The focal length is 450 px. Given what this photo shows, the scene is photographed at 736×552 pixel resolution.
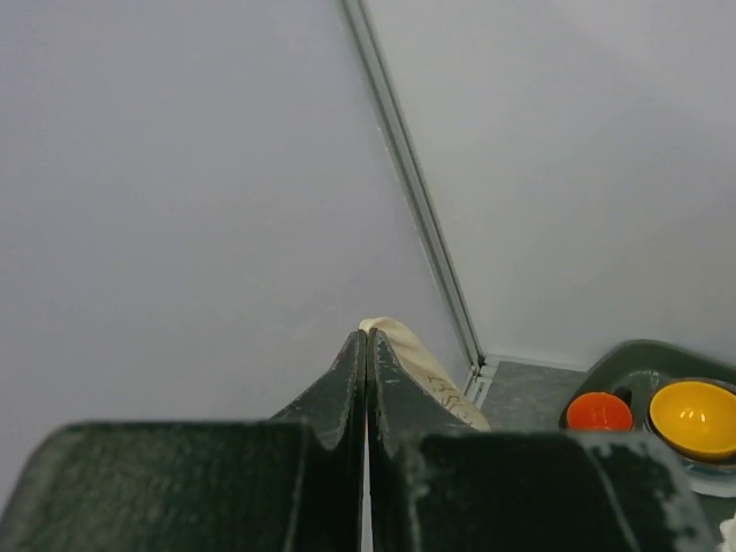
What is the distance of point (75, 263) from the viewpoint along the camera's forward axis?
34.9 centimetres

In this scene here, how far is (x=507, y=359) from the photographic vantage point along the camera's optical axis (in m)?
0.891

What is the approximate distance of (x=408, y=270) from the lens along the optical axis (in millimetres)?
731

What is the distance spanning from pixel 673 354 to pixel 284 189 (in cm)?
64.8

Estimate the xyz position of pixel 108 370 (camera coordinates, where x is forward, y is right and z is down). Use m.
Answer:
(0.371, -0.221, 0.077)

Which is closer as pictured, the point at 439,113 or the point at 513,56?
the point at 513,56

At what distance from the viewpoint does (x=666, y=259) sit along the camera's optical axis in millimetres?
637

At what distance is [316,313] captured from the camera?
564mm

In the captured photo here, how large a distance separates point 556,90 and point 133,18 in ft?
1.544

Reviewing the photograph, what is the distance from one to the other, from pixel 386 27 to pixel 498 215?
1.065 ft

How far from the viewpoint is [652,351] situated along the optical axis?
72.7cm

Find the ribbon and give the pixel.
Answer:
(427, 370)

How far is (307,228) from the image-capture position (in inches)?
21.46

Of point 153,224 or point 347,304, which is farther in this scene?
point 347,304

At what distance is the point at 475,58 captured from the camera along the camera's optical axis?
0.583 metres

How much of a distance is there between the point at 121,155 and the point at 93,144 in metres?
0.022

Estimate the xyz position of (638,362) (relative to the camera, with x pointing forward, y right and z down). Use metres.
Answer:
(0.736, 0.435, 0.140)

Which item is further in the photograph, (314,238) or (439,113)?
(439,113)
